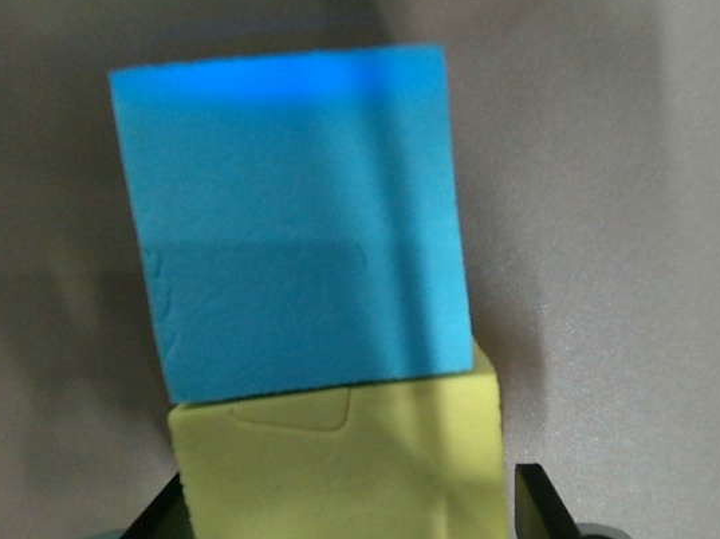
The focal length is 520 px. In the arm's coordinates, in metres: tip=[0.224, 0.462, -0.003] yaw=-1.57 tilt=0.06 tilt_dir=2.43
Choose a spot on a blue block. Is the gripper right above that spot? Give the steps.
Blue block: at (291, 177)
Going straight down, the gripper lands at: (363, 472)
Gap right in the picture ≈ -0.005 m
Gap up in the picture ≈ 0.089 m
Picture right, in the arm's axes = (cos(yaw), sin(yaw)) = (cos(-1.57), sin(-1.57)) = (0.001, -1.000)
Picture up, in the arm's axes = (-sin(yaw), cos(yaw)) = (1.000, 0.001)
Move = gap right * picture right + gap up * picture up = -0.005 * (0.001, -1.000) + 0.089 * (1.000, 0.001) = (0.089, 0.005) m
Goal = tip + move = (0.224, 0.462) + (0.089, 0.005) = (0.313, 0.467) m
Distance to move = sqrt(0.089^2 + 0.005^2) = 0.089 m
Lined up (within 0.02 m)? 0.089 >= 0.02, so no
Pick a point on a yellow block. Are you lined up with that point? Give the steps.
Yellow block: at (345, 495)
Going straight down, the gripper lands at: (363, 472)
Gap right in the picture ≈ 0.002 m
Gap up in the picture ≈ 0.027 m (measured in the arm's xy plane; from this camera angle, the point appears below the landing spot)
Picture right, in the arm's axes = (cos(yaw), sin(yaw)) = (cos(-1.57), sin(-1.57)) = (0.001, -1.000)
Picture up, in the arm's axes = (-sin(yaw), cos(yaw)) = (1.000, 0.001)
Move = gap right * picture right + gap up * picture up = 0.002 * (0.001, -1.000) + 0.027 * (1.000, 0.001) = (0.027, -0.002) m
Goal = tip + move = (0.224, 0.462) + (0.027, -0.002) = (0.251, 0.460) m
Distance to move = sqrt(0.027^2 + (-0.002)^2) = 0.027 m
Lined up (within 0.02 m)? 0.027 >= 0.02, so no
